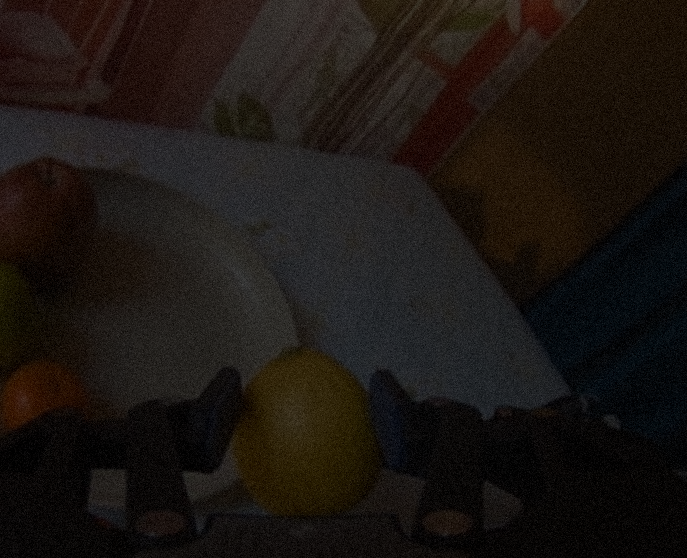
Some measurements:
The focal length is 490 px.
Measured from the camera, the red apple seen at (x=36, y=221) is 183 mm away.
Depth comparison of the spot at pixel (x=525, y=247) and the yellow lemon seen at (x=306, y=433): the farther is the spot at pixel (x=525, y=247).
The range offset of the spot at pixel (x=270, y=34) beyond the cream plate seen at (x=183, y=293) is 177 mm.
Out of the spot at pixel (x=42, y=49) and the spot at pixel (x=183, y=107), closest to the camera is the spot at pixel (x=42, y=49).
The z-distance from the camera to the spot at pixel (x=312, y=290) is 348 mm.
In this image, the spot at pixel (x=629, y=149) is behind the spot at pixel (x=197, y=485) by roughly 474 mm.
